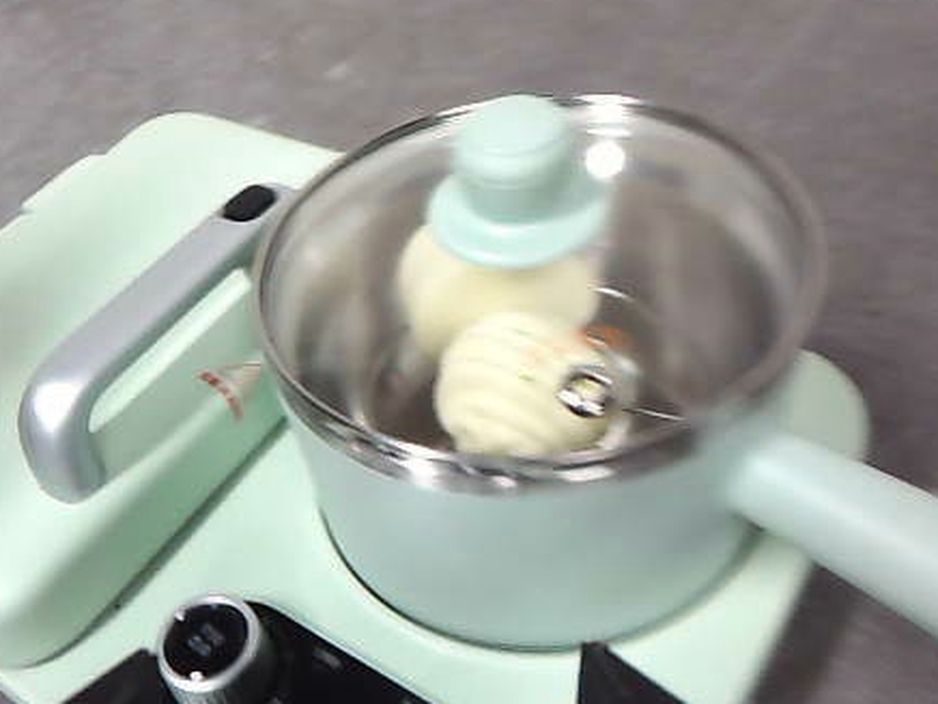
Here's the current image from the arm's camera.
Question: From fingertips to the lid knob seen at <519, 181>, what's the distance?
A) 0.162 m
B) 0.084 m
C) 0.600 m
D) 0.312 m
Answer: A

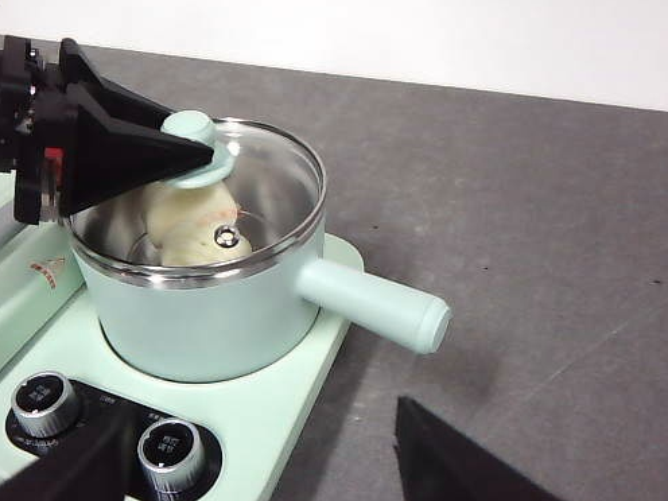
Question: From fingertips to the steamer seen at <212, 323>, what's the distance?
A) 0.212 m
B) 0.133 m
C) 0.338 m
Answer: A

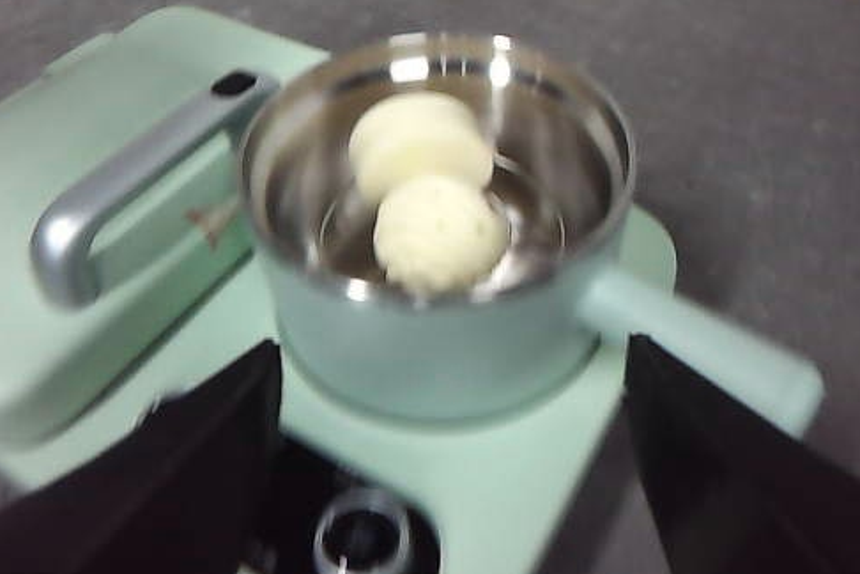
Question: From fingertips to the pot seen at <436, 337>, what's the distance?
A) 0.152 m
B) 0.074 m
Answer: A

